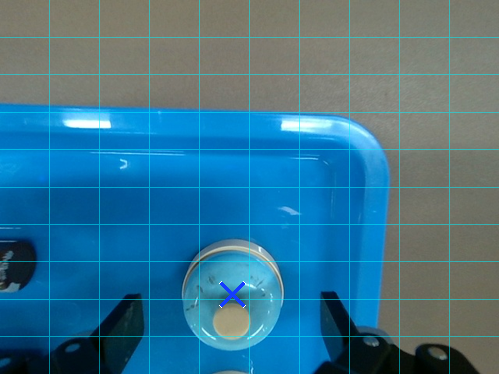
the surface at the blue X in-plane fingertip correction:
right: 0.1 cm; up: 0.1 cm
